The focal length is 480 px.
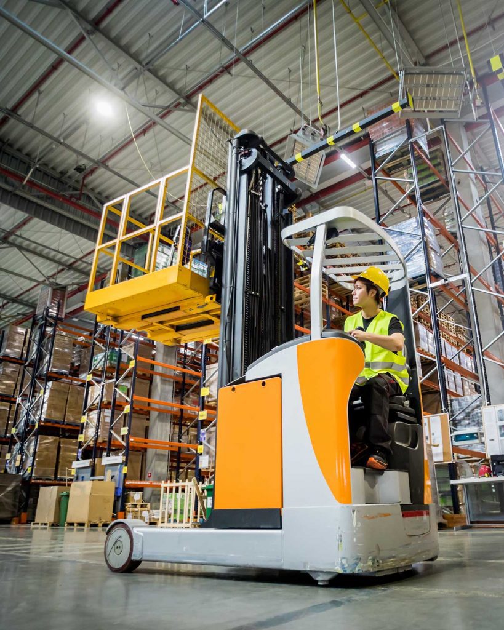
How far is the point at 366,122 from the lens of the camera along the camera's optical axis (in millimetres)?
6246

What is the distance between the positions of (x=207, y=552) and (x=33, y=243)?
15371 millimetres

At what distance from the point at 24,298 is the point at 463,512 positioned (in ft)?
58.4

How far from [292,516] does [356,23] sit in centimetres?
942

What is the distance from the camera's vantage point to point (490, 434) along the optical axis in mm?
6848

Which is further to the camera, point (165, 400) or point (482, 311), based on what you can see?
point (165, 400)

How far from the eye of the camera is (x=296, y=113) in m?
11.3

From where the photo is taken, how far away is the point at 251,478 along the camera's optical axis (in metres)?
2.58

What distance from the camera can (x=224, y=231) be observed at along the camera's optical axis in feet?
11.8

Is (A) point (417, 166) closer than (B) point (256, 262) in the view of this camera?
No

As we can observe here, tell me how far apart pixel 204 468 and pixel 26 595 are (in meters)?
7.91

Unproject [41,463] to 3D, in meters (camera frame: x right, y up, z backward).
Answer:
(-5.66, -4.00, -12.95)

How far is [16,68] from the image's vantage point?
33.1 ft

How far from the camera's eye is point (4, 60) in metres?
9.91

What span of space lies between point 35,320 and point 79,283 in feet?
8.84

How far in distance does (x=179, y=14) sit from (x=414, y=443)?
9.19m

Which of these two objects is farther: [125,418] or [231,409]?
[125,418]

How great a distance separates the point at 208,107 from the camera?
16.2ft

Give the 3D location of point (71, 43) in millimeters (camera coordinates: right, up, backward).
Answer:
(-3592, 5412, -9586)

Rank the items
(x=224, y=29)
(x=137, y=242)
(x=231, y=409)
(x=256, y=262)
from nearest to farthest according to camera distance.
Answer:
(x=231, y=409) → (x=256, y=262) → (x=224, y=29) → (x=137, y=242)

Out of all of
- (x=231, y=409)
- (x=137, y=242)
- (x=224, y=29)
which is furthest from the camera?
(x=137, y=242)

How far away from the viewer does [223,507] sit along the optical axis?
8.77 ft

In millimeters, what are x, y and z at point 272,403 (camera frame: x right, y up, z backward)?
(112, -477, -2580)
